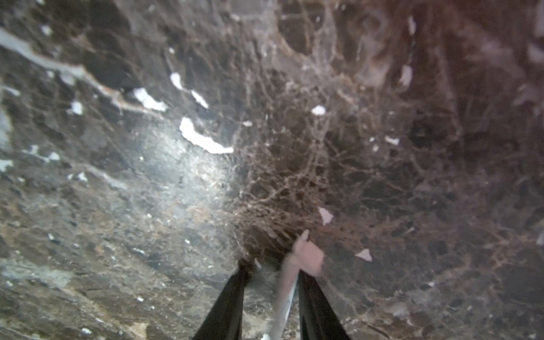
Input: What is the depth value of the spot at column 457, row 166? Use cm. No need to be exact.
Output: It's 7 cm away.
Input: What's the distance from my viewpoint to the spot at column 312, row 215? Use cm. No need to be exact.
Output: It's 8 cm away.
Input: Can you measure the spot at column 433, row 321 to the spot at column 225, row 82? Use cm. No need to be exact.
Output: It comes to 15 cm.
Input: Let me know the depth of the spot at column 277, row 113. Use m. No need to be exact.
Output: It's 0.07 m away.
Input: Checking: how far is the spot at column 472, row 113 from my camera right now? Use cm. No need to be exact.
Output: Depth: 7 cm.
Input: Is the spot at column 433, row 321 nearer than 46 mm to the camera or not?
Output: no
